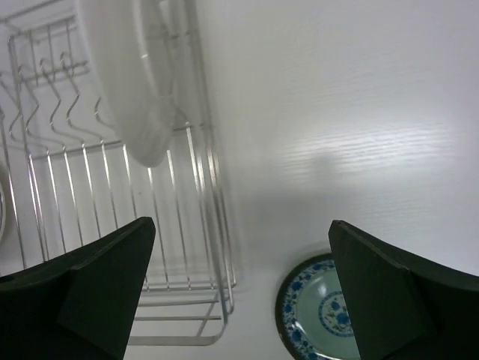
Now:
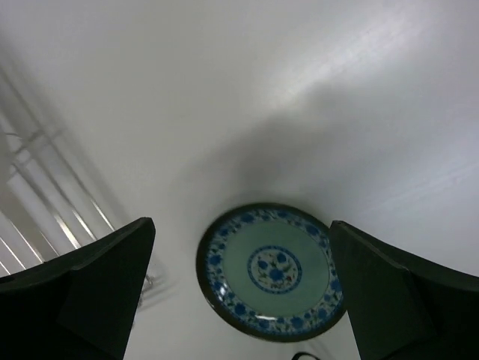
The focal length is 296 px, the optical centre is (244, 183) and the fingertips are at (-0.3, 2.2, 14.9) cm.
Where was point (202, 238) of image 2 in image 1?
[281, 287]
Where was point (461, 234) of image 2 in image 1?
out of view
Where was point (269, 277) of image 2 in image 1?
[336, 319]
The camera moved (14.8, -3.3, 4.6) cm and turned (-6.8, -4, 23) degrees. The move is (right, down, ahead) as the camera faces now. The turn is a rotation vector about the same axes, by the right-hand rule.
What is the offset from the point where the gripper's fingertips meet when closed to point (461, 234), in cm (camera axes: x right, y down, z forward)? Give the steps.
In image 1: out of view, so can't triangulate
Estimated depth ≈ 23.7 cm
Right of the camera ≈ 17.6 cm
Down from the camera ≈ 4.1 cm
Offset = (right, down, depth) - fingertips = (17.6, 4.1, 23.7) - (-0.3, 2.2, 14.9) = (17.9, 1.9, 8.8) cm
Would the fingertips close on that exact spot? no
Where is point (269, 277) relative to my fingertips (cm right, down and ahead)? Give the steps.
In image 1: (336, 319)
Lens distortion: small
With the camera's turn undone = (336, 319) rotated by (6.8, 4, -23) degrees = (394, 233)
Shift in x = 394 - 269 = 125 px
Pixels from centre = 394 - 244 = 150 px
Depth = (focal length * move right - pixels from centre * move ahead) / shift = (296 * 14.8 - 150 * 4.6) / 125 = (4380.8 - 690) / 125 = 3690.8 / 125 = 29.5 cm
Right of the camera = (x - centre x) * depth / focal length = (269 - 244) * 29.5 / 296 = 2.5 cm
Down from the camera = (y - centre y) * depth / focal length = (277 - 183) * 29.5 / 296 = 9.4 cm
Offset = (right, down, depth) - fingertips = (2.5, 9.4, 29.5) - (-0.3, 2.2, 14.9) = (2.8, 7.2, 14.6) cm
Would the fingertips close on that exact spot? no
